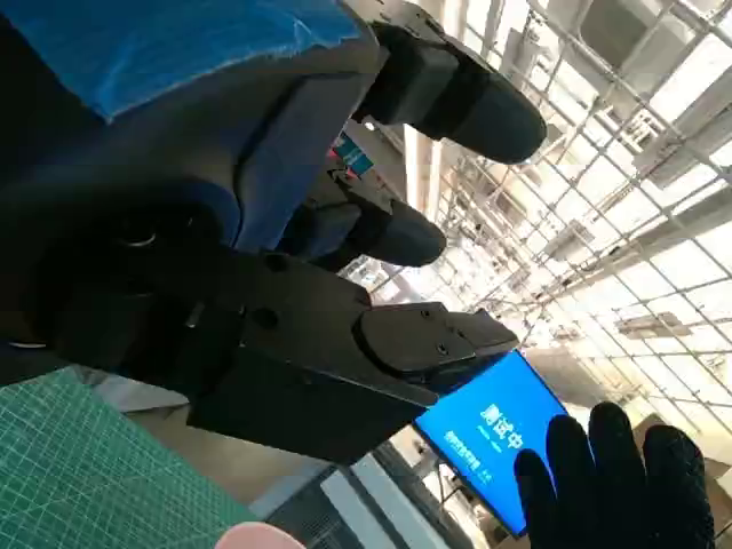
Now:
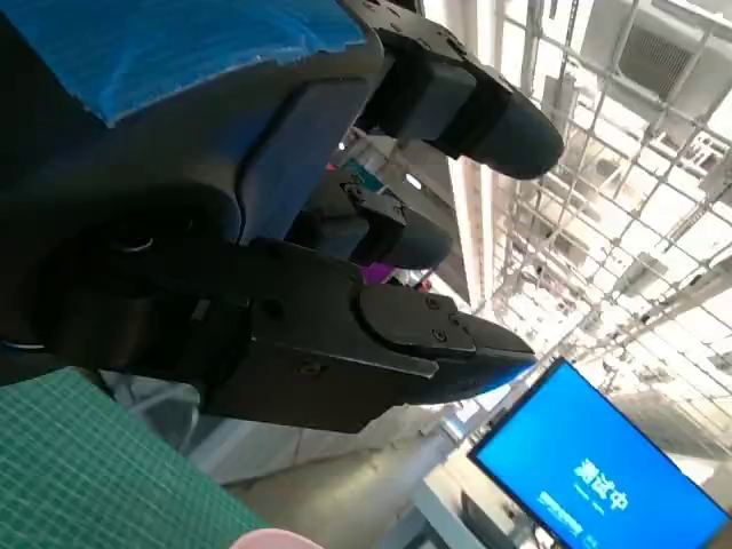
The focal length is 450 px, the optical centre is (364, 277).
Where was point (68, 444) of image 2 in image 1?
out of view
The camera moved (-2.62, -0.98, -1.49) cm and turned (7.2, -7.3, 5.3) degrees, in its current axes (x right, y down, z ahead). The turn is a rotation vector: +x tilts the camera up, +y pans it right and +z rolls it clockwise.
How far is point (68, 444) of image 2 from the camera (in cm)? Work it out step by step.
Same point in image 1: out of view, so can't triangulate
Depth by eye ≈ 35.9 cm
